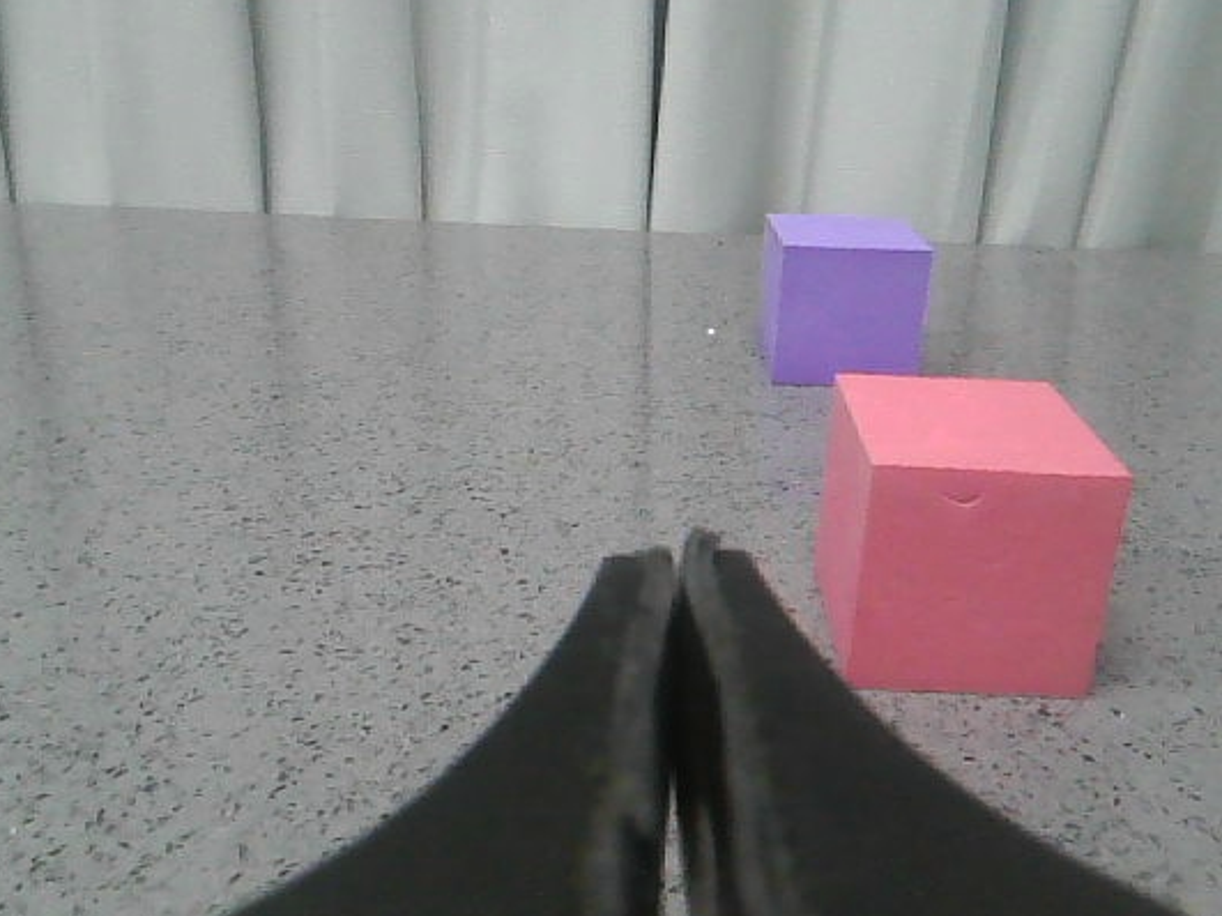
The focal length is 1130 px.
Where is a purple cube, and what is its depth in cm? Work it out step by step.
Position in the image: (843, 277)
Edges: (765, 298), (926, 302)
Apparent size = √((926 − 765)² + (302 − 298)²) = 161 px
Actual size ≈ 6.6 cm
Distance = focal length × actual size / apparent size = 1130 × 6.6 / 161 = 46.3 cm
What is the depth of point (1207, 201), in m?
0.74
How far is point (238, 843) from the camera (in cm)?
22.0
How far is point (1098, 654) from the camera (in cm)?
29.4
